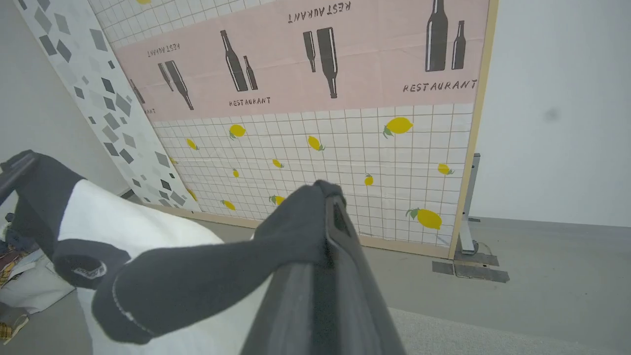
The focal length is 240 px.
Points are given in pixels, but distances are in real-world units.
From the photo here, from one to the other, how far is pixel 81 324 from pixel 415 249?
1.45 meters

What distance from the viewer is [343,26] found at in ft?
2.04

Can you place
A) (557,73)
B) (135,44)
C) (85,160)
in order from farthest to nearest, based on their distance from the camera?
(85,160) > (135,44) > (557,73)

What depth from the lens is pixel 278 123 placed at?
33.68 inches

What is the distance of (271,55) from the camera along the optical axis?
727 mm

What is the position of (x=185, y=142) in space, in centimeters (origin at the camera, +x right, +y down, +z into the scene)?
(-58.4, -15.1, 108.6)

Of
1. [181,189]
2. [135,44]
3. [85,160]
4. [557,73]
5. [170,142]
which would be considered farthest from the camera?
[85,160]

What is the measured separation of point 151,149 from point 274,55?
0.87 metres

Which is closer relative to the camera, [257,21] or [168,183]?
[257,21]

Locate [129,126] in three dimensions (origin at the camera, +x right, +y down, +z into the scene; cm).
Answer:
(-90.5, -24.1, 116.2)

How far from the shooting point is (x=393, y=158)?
772 mm

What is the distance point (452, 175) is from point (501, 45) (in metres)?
0.39

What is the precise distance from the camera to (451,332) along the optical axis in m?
0.43

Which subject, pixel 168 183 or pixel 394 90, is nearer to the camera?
pixel 394 90

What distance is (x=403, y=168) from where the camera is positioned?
779 mm

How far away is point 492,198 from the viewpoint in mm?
925

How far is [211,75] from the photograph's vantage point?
0.84 metres

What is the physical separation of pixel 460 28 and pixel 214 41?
69.5 cm

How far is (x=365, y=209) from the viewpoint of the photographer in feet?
3.06

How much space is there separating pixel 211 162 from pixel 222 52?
1.633 feet

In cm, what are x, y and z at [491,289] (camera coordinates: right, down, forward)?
(58.4, 37.6, 78.7)

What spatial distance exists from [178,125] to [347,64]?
2.553 ft
